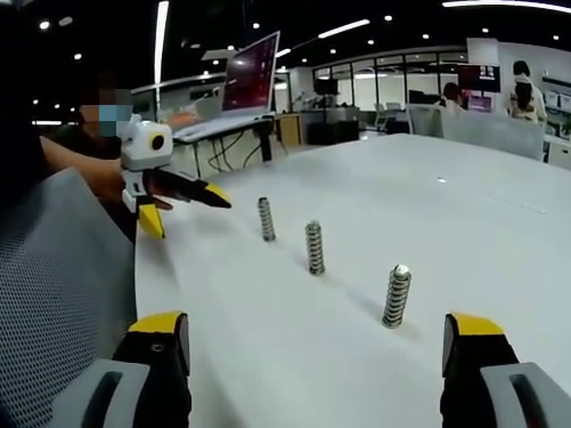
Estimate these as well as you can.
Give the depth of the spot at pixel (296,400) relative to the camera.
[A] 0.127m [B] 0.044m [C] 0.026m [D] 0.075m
A

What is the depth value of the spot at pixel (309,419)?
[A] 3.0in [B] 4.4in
B

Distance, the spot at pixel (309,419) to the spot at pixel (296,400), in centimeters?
1.8cm

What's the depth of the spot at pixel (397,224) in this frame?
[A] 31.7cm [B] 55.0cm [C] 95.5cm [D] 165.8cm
A

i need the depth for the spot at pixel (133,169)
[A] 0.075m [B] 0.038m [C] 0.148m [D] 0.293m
D

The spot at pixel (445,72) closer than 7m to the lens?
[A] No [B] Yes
B

